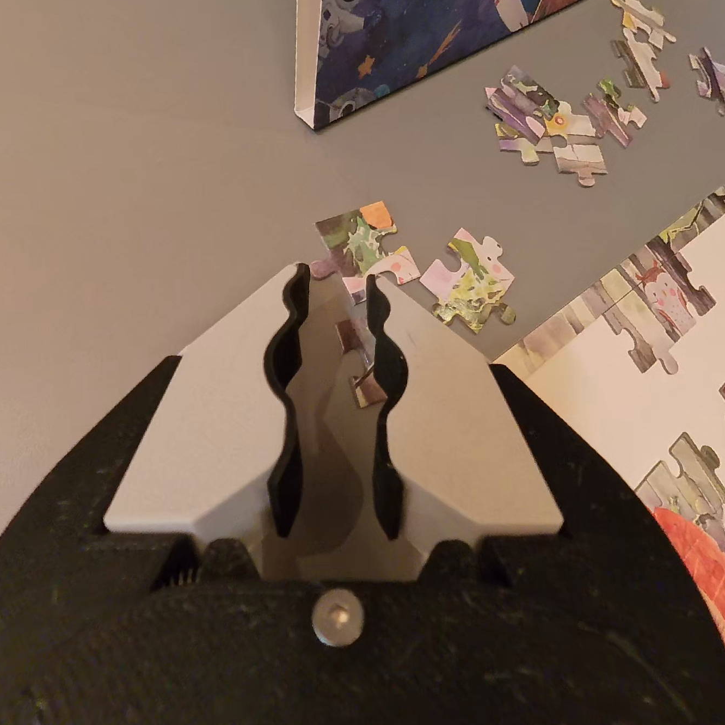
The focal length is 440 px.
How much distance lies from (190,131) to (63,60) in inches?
1.85

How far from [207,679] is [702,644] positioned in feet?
0.19

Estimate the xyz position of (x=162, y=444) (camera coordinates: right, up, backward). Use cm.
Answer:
(-3.4, -1.3, -7.6)

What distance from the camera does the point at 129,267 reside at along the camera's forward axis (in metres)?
0.14

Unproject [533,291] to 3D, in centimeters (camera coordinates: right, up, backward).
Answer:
(7.4, 3.3, -18.9)

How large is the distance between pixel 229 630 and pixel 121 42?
18.8 centimetres

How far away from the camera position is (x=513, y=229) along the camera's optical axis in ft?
0.63

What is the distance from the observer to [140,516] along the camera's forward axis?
0.217 ft

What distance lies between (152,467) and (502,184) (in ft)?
0.61

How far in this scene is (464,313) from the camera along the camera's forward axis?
0.576 feet

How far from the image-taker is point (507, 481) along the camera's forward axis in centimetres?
7.3

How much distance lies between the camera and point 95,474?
0.234ft

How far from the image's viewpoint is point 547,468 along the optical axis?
7.5cm

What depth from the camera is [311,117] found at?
0.16 metres

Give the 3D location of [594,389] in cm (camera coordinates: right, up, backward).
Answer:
(9.7, -0.9, -19.0)

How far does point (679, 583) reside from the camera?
62mm
